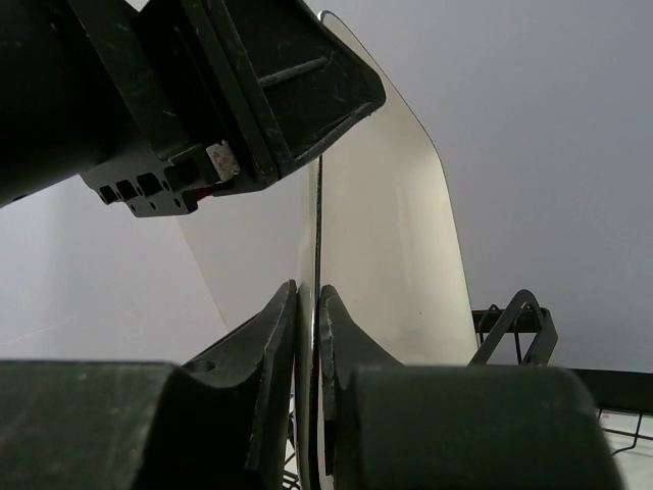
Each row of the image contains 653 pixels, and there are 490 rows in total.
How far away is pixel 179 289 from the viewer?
2.794 feet

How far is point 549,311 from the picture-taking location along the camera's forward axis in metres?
0.48

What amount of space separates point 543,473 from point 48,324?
82.2 cm

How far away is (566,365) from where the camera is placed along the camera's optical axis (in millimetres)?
495

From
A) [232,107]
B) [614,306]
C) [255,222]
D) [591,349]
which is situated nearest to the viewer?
[232,107]

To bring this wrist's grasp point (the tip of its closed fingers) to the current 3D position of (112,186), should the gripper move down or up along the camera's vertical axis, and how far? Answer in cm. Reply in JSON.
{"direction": "up", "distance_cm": 3.8}

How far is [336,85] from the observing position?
140mm

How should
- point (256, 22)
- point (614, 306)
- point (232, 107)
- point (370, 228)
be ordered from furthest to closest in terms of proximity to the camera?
point (614, 306), point (370, 228), point (256, 22), point (232, 107)

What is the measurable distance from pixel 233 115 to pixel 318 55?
5.5 centimetres

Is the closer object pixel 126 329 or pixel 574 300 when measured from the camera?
pixel 574 300

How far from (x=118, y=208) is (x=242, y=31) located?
0.78m

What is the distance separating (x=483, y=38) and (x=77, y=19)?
16.47 inches

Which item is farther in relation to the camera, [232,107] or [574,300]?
[574,300]

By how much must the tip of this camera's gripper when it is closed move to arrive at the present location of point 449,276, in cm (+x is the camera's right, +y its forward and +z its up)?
(8.2, 9.8, 0.1)

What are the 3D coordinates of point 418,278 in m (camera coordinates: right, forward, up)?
(0.053, 0.230, -0.016)

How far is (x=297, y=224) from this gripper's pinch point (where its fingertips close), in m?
0.53

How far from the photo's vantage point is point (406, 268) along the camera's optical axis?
226 millimetres

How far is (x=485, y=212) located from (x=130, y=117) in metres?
0.45

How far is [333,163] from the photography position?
20.8 cm

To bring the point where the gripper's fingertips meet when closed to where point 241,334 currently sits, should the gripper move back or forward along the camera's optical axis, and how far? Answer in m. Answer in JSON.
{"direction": "back", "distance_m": 0.053}

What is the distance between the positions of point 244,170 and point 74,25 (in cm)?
4.8

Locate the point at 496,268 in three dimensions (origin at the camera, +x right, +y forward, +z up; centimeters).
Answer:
(21.2, 49.9, -2.2)

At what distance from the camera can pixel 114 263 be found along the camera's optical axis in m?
0.77

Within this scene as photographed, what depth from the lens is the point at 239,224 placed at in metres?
0.76

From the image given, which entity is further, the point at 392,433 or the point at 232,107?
the point at 232,107

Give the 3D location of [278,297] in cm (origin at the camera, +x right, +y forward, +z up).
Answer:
(-1.6, 12.9, -1.5)

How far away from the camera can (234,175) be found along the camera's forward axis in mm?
113
